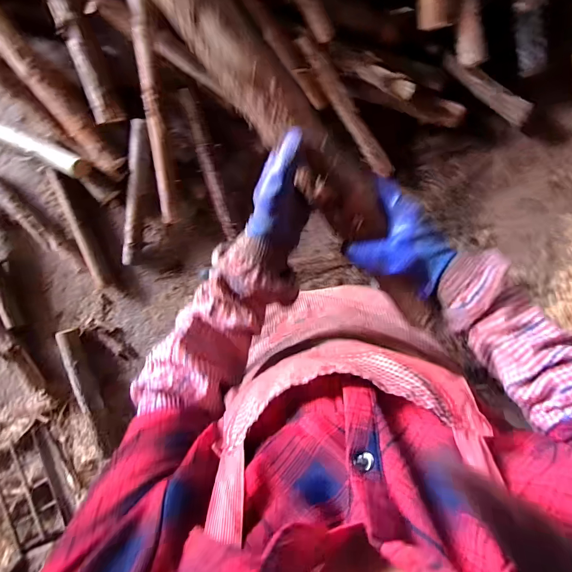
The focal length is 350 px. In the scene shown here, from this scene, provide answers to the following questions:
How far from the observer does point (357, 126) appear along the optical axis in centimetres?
119.0

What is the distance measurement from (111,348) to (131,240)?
0.532 meters

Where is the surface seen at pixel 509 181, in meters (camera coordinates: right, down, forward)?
(0.813, -0.380, 1.279)

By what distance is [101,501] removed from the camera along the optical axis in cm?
24.5

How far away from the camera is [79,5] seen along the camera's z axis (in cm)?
103.3

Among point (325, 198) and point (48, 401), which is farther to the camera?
point (48, 401)

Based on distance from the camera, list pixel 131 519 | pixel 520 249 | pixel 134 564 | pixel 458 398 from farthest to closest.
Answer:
pixel 520 249, pixel 458 398, pixel 131 519, pixel 134 564

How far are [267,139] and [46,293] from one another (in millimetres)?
1447

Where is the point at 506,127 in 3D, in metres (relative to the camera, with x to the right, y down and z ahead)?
(0.756, -0.543, 1.204)

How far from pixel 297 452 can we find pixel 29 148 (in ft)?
4.674

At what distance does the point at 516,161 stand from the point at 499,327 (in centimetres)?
118.5

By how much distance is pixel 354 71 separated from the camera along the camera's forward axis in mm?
1120

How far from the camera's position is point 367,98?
1.170m

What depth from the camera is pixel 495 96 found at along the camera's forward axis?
1.168 m

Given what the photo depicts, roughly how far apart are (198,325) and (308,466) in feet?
0.679

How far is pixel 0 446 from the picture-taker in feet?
5.320

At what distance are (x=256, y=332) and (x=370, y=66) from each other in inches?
42.65

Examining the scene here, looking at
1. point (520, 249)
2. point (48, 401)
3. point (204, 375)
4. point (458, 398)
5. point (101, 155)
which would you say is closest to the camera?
point (458, 398)

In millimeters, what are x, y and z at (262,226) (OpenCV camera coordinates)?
(-26, -66, 387)

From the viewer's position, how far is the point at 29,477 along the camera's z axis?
5.335 ft

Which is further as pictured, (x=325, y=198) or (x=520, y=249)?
(x=520, y=249)

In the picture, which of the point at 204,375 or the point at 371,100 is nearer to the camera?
the point at 204,375

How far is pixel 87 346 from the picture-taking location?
146.4 centimetres
